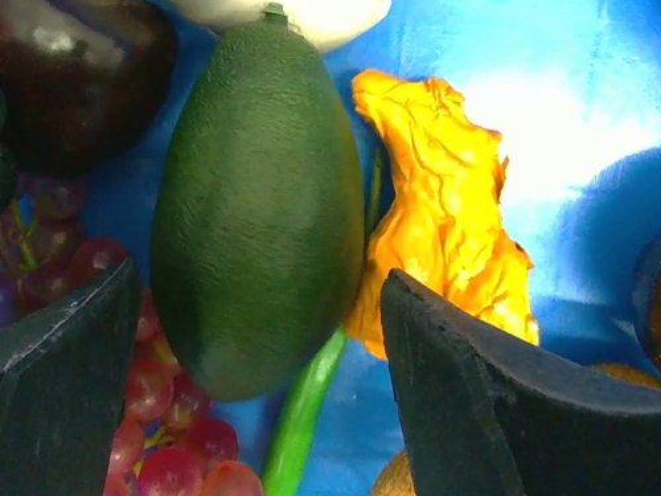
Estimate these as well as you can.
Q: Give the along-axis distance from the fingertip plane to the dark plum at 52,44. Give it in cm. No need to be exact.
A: 3
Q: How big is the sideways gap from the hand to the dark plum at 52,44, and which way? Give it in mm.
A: left 46
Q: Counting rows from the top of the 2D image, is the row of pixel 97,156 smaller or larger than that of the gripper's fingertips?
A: smaller
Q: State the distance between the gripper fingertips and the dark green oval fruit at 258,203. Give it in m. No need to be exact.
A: 0.03
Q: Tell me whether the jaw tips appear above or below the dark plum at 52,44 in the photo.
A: below
